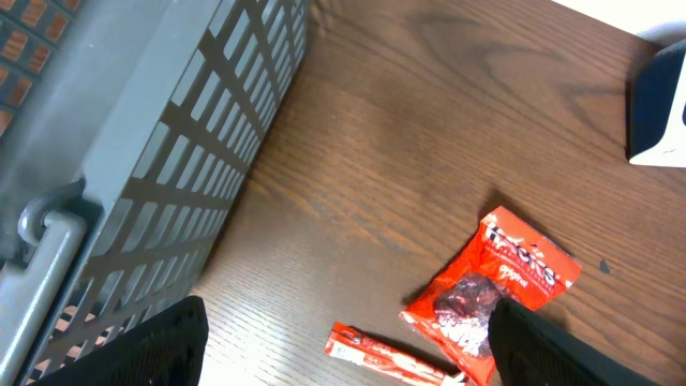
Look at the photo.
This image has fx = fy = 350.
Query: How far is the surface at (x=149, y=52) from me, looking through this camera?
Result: Maybe 4.8 inches.
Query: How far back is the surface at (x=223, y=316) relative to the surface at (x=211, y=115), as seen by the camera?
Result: The surface at (x=223, y=316) is farther by 6.8 inches.
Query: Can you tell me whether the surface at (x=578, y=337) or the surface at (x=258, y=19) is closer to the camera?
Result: The surface at (x=258, y=19) is nearer.
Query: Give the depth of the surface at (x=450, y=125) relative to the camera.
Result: Looks like 15.6 inches.
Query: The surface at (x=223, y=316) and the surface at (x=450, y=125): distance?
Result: Estimated: 12.8 inches.
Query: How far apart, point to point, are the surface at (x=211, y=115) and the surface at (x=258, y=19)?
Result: I'd say 2.4 inches.
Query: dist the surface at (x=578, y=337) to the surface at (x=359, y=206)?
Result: They're about 10.8 inches apart.
